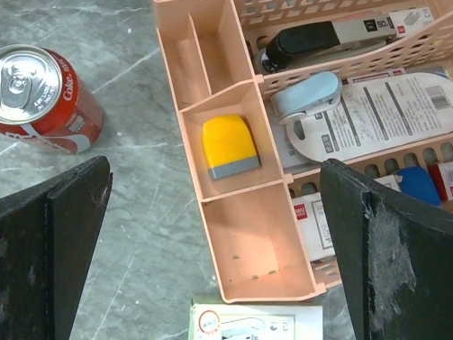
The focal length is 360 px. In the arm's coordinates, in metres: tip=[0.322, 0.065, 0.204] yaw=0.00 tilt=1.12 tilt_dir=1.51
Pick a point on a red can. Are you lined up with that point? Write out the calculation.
Red can: pixel (30, 96)
Going straight down, the gripper lands at: (200, 183)
Error right in the image ≈ -0.115 m
Error up in the image ≈ 0.049 m
Image right, in the arm's axes = (cos(yaw), sin(yaw)) = (cos(0.00), sin(0.00)) = (1.000, 0.000)
Image up, in the arm's axes = (-sin(yaw), cos(yaw)) = (0.000, 1.000)
Move = error right × image right + error up × image up = -0.115 × (1.000, 0.000) + 0.049 × (0.000, 1.000) = (-0.115, 0.049) m
New position = tip + move = (0.322, 0.065) + (-0.115, 0.049) = (0.207, 0.114) m
Distance to move = √((-0.115)² + 0.049²) = 0.125 m
Lined up (within 0.02 m)? 0.125 ≥ 0.02, so no
